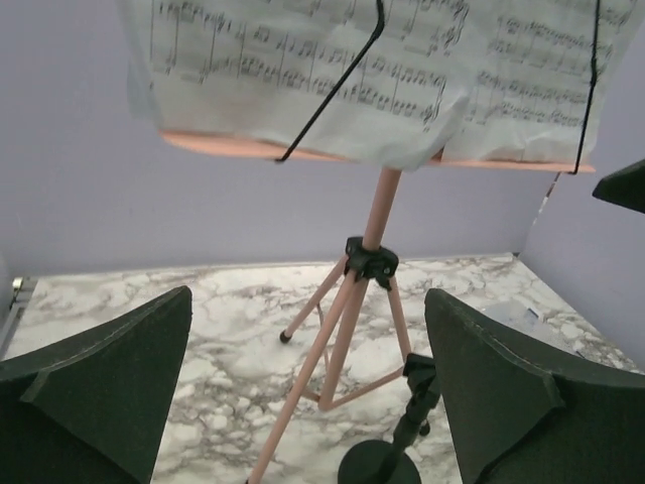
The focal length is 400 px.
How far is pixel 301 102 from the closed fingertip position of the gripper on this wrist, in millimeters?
139

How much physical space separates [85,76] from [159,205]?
0.237 metres

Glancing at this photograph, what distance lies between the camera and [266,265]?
85.9 centimetres

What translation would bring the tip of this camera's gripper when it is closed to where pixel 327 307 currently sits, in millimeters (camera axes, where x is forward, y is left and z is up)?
(633, -9, -100)

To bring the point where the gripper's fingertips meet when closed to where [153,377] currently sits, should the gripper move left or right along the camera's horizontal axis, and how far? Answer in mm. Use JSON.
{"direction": "left", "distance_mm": 44}

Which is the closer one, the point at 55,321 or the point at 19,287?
the point at 55,321

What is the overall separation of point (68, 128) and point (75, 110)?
33 mm

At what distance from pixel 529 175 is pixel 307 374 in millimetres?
816

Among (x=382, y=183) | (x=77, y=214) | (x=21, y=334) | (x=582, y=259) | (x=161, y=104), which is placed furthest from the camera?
(x=582, y=259)

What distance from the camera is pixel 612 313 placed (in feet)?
2.837

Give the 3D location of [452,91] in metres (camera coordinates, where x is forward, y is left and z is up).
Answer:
(0.248, -0.080, 0.098)

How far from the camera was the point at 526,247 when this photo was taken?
1.098 metres

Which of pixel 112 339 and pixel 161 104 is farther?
pixel 161 104

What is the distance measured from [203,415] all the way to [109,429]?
20.07 inches

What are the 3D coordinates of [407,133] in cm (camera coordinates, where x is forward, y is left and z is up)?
(25.1, -5.2, 7.2)

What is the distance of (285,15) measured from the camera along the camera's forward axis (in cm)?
21.6

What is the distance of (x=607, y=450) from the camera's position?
0.057 metres

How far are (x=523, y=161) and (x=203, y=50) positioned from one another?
0.276 m

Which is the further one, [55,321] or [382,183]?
[55,321]

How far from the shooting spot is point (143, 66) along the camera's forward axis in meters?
0.200

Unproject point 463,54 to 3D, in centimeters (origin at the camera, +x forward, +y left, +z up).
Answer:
(24.3, -8.5, 11.9)

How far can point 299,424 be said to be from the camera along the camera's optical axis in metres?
0.563

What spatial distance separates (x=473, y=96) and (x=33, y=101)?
2.040ft

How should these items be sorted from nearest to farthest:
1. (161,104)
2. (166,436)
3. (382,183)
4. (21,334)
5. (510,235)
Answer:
(161,104) < (382,183) < (166,436) < (21,334) < (510,235)

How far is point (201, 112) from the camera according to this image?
0.730 ft

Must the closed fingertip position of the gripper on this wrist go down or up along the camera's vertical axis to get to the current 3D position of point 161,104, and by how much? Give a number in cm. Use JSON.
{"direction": "up", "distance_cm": 9.6}

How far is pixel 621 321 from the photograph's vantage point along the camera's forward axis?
33.30 inches
